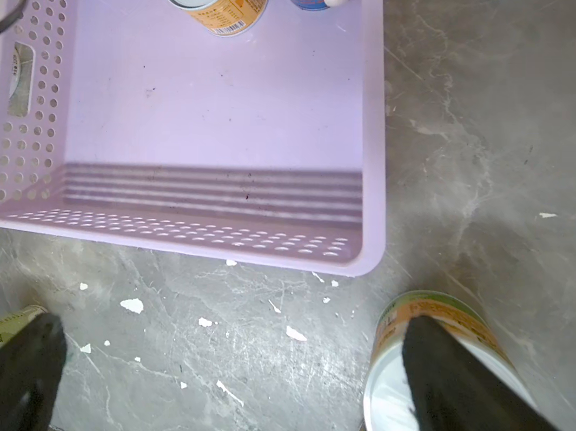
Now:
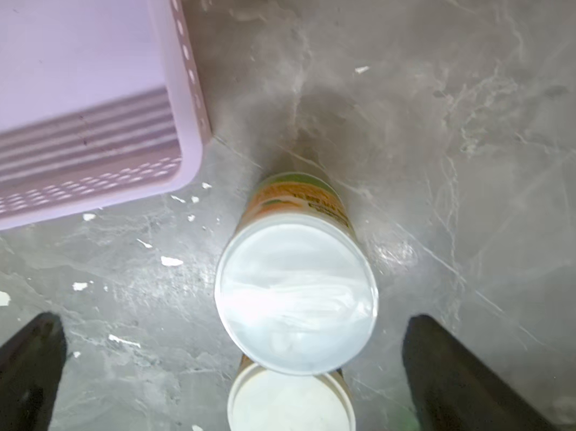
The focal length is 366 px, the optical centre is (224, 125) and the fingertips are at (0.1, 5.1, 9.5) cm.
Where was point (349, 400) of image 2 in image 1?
out of view
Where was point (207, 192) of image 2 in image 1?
[348, 281]
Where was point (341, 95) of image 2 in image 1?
[517, 234]
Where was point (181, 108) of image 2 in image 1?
[373, 204]
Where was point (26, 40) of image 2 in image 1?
[224, 100]
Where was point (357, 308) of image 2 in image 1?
out of view
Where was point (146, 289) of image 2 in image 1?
[264, 352]
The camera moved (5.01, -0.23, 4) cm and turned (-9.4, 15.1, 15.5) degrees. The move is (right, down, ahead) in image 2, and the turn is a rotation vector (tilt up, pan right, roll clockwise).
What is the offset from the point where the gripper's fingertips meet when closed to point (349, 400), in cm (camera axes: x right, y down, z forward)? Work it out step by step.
In image 1: out of view, so can't triangulate
Estimated depth ≈ 18.9 cm
Right of the camera ≈ 6.4 cm
Down from the camera ≈ 13.3 cm
Offset = (right, down, depth) - fingertips = (6.4, 13.3, 18.9) - (0.1, 5.1, 9.5) = (6.3, 8.2, 9.4) cm
Would closing now pinch that exact spot? no
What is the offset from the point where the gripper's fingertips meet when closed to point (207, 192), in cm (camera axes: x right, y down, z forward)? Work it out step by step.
In image 1: (348, 281)
Lens distortion: small
Without the rotation = (348, 281) rotated by (9.4, -15.1, -15.5) degrees = (270, 186)
Shift in x = 270 - 207 = 63 px
Pixels from centre = 270 - 224 = 46 px
Depth = (focal length × move right - pixels from centre × move ahead) / shift = (366 × 5.01 - 46 × 4) / 63 = (1833.66 - 184) / 63 = 1649.66 / 63 = 26.2 cm
Right of the camera ≈ -1.2 cm
Down from the camera ≈ 4.5 cm
Offset = (right, down, depth) - fingertips = (-1.2, 4.5, 26.2) - (0.1, 5.1, 9.5) = (-1.3, -0.6, 16.7) cm
Would closing now pinch that exact spot? no
